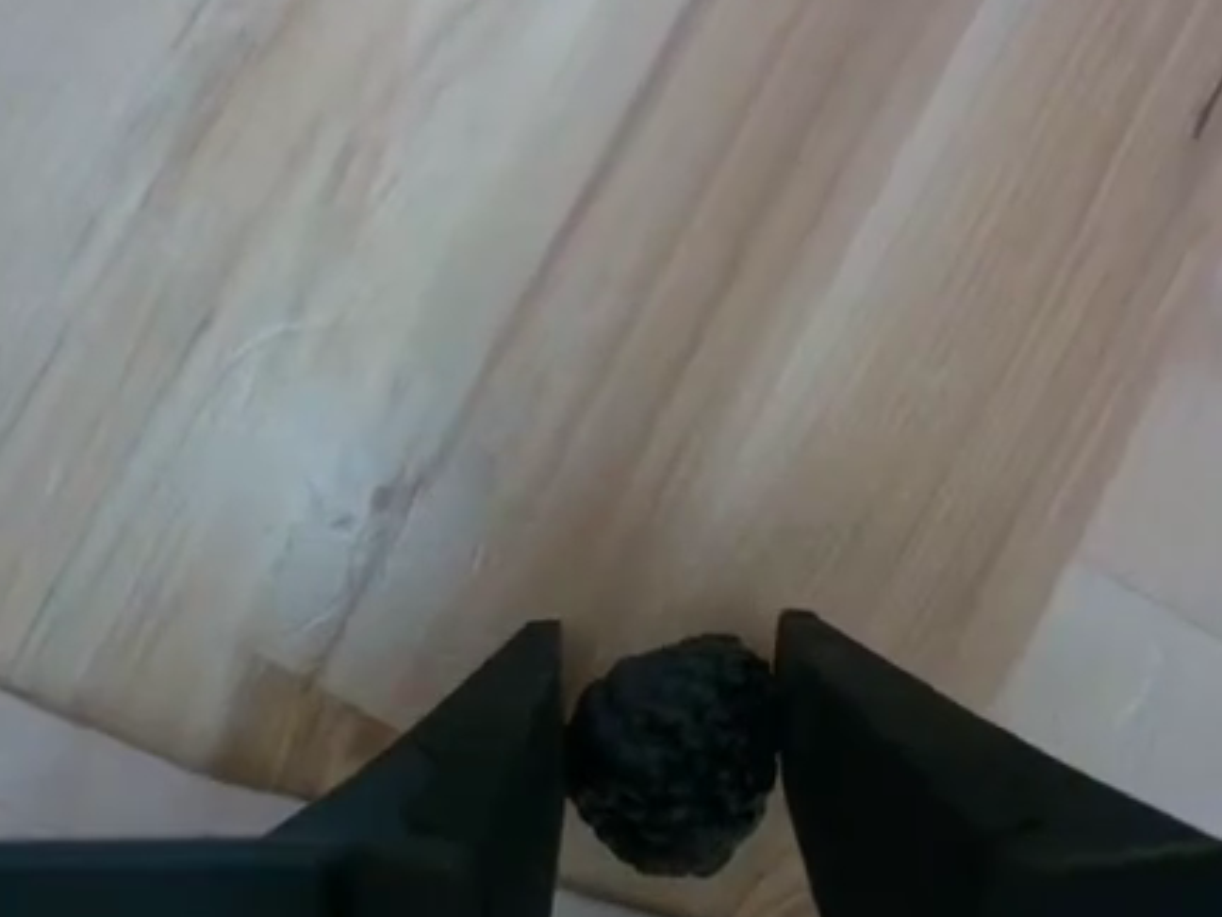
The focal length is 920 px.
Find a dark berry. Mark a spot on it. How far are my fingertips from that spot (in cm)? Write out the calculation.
Where the fingertips would meet: pixel (666, 659), depth ~ 11.0 cm
Dark berry: pixel (671, 759), depth ~ 9.6 cm
Forward = object depth - fingertip depth = 9.6 - 11.0 = -1.4 cm
Right of the fingertips ~ -0.1 cm
Down from the fingertips ~ 0.8 cm
Distance = sqrt(forward**2 + right**2 + down**2) = sqrt((-1.4)**2 + (-0.1)**2 + 0.8**2) = 1.6 cm
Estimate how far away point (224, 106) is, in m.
0.12
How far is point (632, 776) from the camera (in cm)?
9.6
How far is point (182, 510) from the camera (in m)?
0.11
